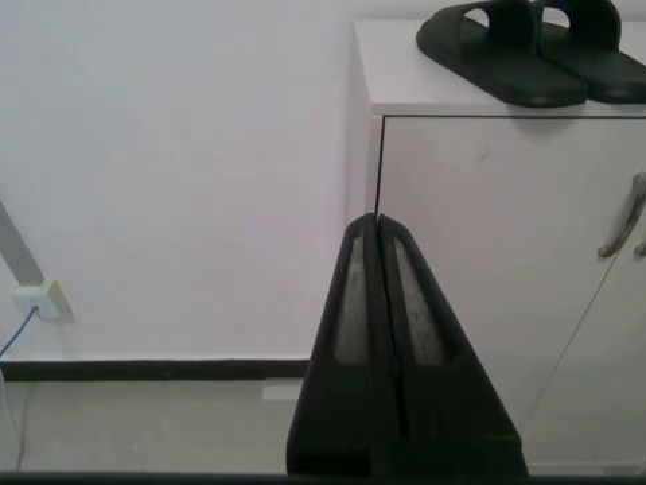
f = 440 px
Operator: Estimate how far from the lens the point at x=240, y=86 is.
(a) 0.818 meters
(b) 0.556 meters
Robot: b
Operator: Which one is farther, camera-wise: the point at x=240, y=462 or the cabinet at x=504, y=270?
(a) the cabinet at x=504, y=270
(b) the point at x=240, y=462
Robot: b
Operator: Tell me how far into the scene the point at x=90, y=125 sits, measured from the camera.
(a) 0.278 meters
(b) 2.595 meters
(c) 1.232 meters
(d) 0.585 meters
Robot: d
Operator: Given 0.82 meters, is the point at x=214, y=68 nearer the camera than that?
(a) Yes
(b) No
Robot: a
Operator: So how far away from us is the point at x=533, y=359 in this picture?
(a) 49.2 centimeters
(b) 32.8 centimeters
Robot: a
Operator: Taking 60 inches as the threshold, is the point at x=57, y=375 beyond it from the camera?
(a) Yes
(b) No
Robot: b
